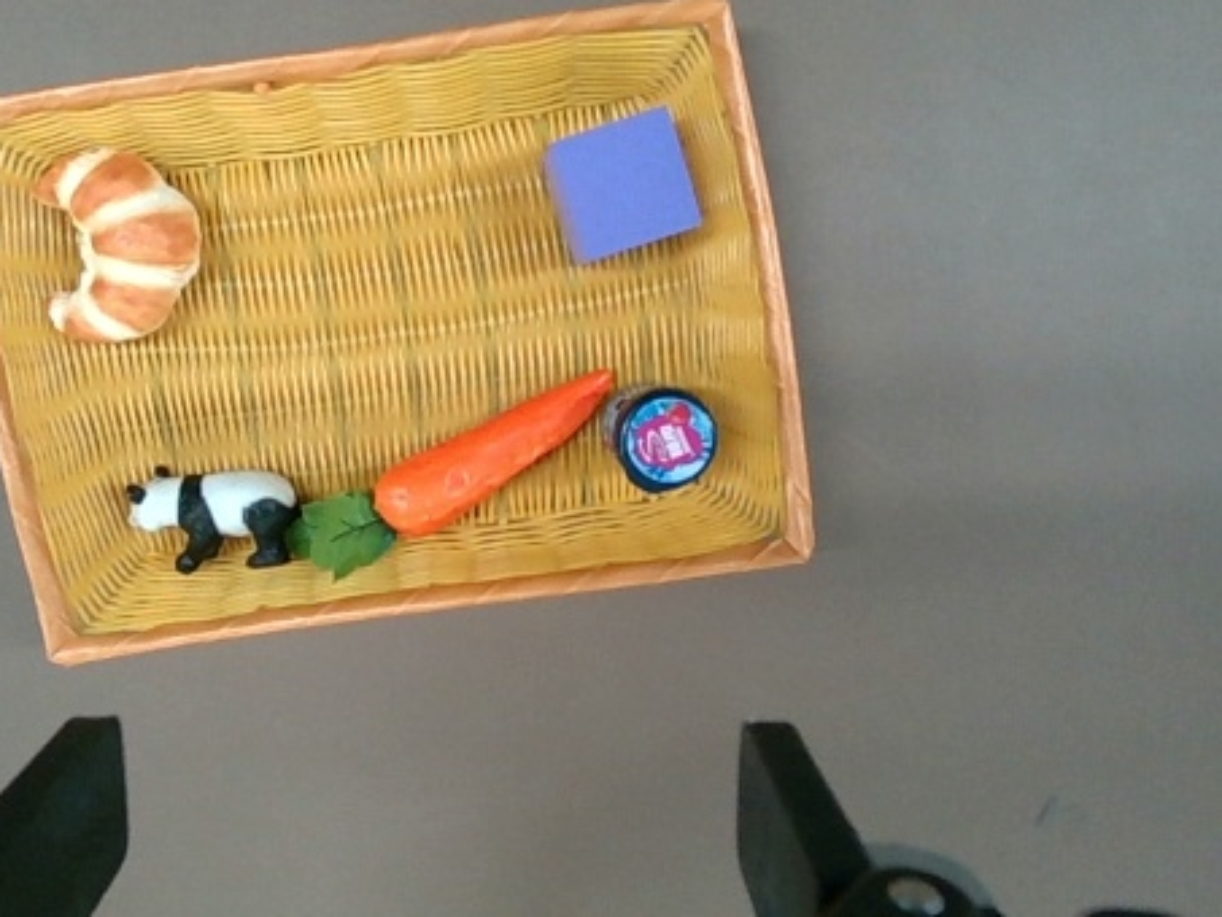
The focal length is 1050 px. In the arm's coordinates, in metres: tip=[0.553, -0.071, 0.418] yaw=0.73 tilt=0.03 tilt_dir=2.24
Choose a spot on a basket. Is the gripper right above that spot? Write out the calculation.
Basket: at (389, 289)
Going straight down, the gripper lands at: (477, 468)
Error right in the image ≈ -0.046 m
Error up in the image ≈ 0.095 m
Image right, in the arm's axes = (cos(yaw), sin(yaw)) = (cos(0.73), sin(0.73)) = (0.745, 0.667)
Image up, in the arm's axes = (-sin(yaw), cos(yaw)) = (-0.667, 0.745)
Move = error right × image right + error up × image up = -0.046 × (0.745, 0.667) + 0.095 × (-0.667, 0.745) = (-0.098, 0.040) m
New position = tip + move = (0.553, -0.071) + (-0.098, 0.040) = (0.455, -0.031) m
Length of the move = √((-0.098)² + 0.040²) = 0.106 m
Lined up (within 0.02 m)? 0.106 ≥ 0.02, so no
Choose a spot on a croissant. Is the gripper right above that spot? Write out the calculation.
Croissant: at (138, 227)
Going straight down, the gripper lands at: (477, 468)
Error right in the image ≈ -0.166 m
Error up in the image ≈ 0.127 m
Image right, in the arm's axes = (cos(yaw), sin(yaw)) = (cos(0.73), sin(0.73)) = (0.745, 0.667)
Image up, in the arm's axes = (-sin(yaw), cos(yaw)) = (-0.667, 0.745)
Move = error right × image right + error up × image up = -0.166 × (0.745, 0.667) + 0.127 × (-0.667, 0.745) = (-0.208, -0.016) m
New position = tip + move = (0.553, -0.071) + (-0.208, -0.016) = (0.345, -0.087) m
Length of the move = √((-0.208)² + (-0.016)²) = 0.209 m
Lined up (within 0.02 m)? 0.209 ≥ 0.02, so no
